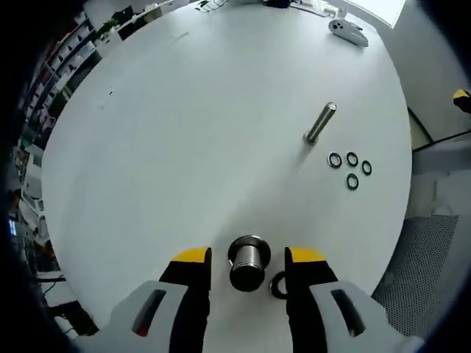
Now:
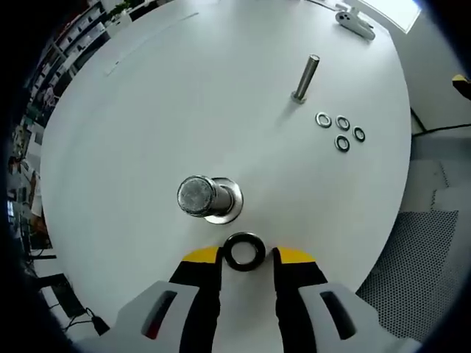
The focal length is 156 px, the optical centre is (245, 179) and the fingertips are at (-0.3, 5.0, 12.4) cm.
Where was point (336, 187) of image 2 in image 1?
[347, 223]
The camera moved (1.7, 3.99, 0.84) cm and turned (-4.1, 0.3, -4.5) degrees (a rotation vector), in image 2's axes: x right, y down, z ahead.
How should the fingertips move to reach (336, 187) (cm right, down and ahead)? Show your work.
Same point in image 1: (347, 223)
Lens distortion: too large to triangulate
Estimated depth: about 13.4 cm
Right of the camera: about 9.0 cm
Down from the camera: about 0.8 cm
Offset = (right, down, depth) - fingertips = (9.0, 0.8, 13.4) - (-0.3, 5.0, 12.4) = (9.3, -4.2, 1.0) cm
Between the fingers? no
